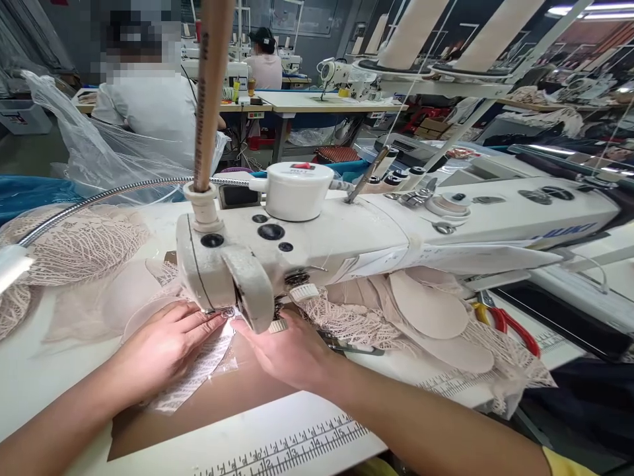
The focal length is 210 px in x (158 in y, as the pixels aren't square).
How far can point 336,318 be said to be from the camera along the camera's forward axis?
270 mm

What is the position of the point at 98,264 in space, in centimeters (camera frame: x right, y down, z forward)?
(-32.7, 5.5, 23.5)

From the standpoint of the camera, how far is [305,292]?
0.112 metres

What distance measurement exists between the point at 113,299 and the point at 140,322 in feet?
0.305

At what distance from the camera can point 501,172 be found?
0.344 m

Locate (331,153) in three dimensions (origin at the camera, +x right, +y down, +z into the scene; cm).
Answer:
(8.1, -79.3, 154.3)

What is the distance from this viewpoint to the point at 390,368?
29.1 centimetres

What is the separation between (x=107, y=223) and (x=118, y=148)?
24.0cm

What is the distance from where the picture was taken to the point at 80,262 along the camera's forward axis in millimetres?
216

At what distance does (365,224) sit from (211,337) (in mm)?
253

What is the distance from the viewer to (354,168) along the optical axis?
0.775m

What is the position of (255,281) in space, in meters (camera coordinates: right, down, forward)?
(-0.023, 0.021, 0.073)

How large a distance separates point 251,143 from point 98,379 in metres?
2.604

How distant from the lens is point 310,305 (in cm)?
27.7

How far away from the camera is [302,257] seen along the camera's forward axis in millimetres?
126

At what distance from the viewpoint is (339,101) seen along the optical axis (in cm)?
150.1
